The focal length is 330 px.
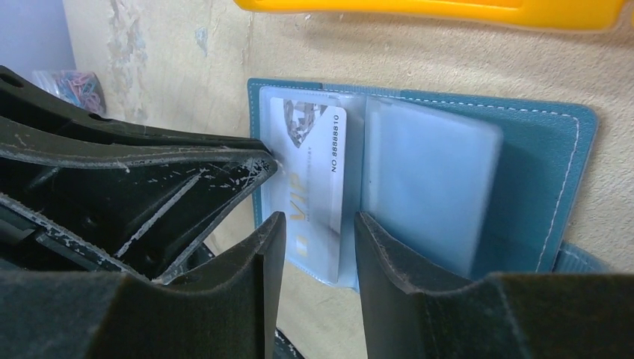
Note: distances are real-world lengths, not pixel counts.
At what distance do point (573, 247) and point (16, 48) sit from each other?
0.610 meters

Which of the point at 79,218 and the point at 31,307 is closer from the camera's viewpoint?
the point at 31,307

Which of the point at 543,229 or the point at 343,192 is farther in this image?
the point at 343,192

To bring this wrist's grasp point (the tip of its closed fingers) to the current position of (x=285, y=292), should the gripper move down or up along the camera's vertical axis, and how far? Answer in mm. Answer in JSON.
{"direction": "down", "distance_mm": 59}

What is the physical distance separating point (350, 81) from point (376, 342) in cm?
10.2

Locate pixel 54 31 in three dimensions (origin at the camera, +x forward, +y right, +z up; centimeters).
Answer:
(43.4, -36.4, 20.8)

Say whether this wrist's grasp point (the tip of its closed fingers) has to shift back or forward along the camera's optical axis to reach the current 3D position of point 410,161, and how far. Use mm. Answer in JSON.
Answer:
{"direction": "back", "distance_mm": 29}

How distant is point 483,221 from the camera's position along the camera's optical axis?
0.380 feet

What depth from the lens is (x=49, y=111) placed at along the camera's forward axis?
13.3 cm

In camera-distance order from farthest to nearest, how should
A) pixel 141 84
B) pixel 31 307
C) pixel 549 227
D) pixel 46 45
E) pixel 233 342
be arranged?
1. pixel 46 45
2. pixel 141 84
3. pixel 549 227
4. pixel 233 342
5. pixel 31 307

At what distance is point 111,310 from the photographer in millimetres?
32

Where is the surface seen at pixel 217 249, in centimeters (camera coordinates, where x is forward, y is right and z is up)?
(28.7, -9.4, -5.7)

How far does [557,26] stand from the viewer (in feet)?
0.209

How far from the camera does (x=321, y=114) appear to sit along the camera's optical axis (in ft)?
0.458

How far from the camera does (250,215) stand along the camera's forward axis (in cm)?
23.0

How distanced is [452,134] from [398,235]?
0.047 m

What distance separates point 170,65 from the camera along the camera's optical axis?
249mm

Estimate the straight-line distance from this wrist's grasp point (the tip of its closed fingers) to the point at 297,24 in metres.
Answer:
0.091

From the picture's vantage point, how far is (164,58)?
0.253m

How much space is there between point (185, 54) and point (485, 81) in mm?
203

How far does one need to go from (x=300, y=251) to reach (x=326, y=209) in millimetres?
34

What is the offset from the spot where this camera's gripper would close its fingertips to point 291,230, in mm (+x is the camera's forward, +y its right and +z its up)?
(24, -15, -9)

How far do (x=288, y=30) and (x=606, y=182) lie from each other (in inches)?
5.42

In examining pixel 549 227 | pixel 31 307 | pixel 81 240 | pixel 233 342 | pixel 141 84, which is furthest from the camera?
pixel 141 84

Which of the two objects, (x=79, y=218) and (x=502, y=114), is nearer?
(x=502, y=114)

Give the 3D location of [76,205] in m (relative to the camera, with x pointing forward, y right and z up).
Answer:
(0.128, -0.098, -0.008)

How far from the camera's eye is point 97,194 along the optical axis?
0.428 ft
